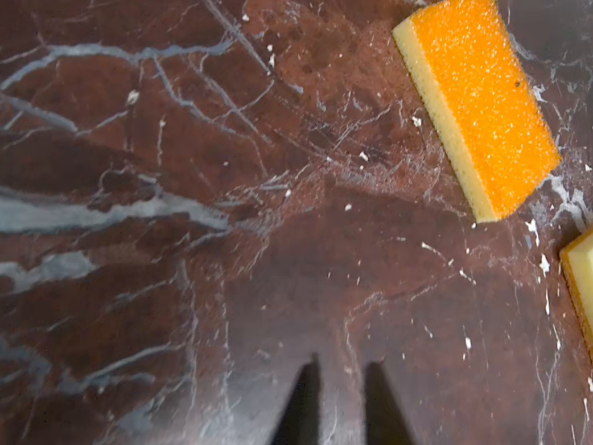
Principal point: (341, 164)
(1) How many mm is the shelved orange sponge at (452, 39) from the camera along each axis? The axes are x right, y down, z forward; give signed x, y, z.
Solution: (61, -66, 212)
